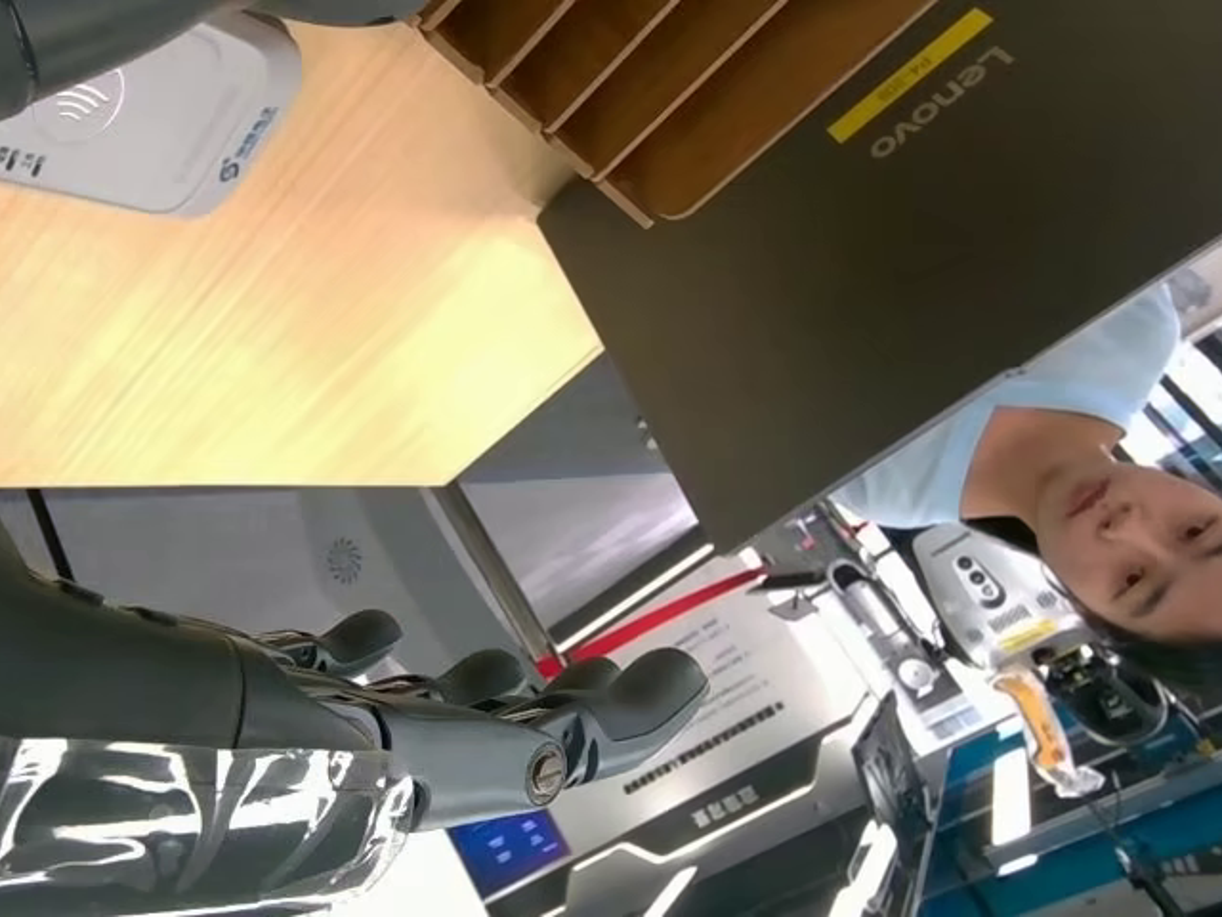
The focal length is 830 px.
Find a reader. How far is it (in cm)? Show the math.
Position in the image: (159, 113)
Endpoints: (50, 192), (301, 70)
Size in the image = sqrt((301 - 50)^2 + (192 - 70)^2) = 279 px
Real size: about 9.6 cm
Distance from the camera = focal length * real size / size in the image = 830 * 9.6 / 279 = 28.6 cm
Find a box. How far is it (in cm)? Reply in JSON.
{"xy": [648, 79], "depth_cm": 26.0}
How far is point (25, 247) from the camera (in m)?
0.325
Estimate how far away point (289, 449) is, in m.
0.578
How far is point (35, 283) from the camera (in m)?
0.343
